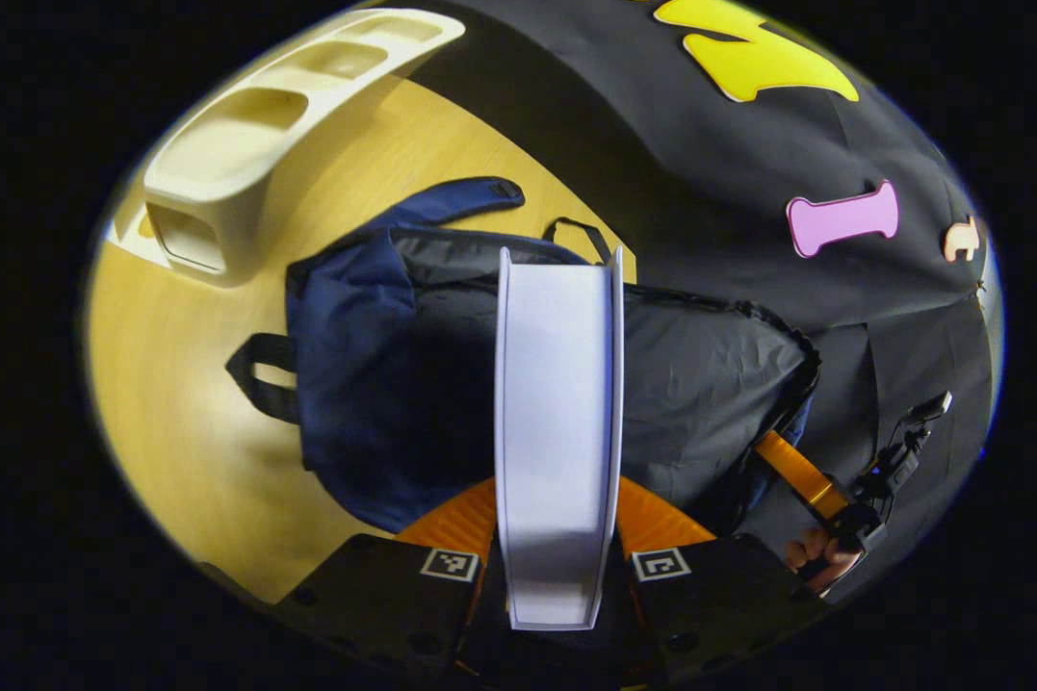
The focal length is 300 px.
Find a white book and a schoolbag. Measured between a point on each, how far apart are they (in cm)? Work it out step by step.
White book: pixel (558, 431), depth ≈ 9.7 cm
Schoolbag: pixel (369, 383), depth ≈ 17.6 cm
Gap across the image ≈ 12.8 cm
Depth gap = 17.6 − 9.7 = 7.9 cm
Total distance = √(gap across the image² + depth gap²) = √(12.8² + 7.9²) = 15.0 cm
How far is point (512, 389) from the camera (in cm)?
9.7
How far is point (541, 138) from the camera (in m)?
0.332
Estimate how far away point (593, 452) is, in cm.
9.6
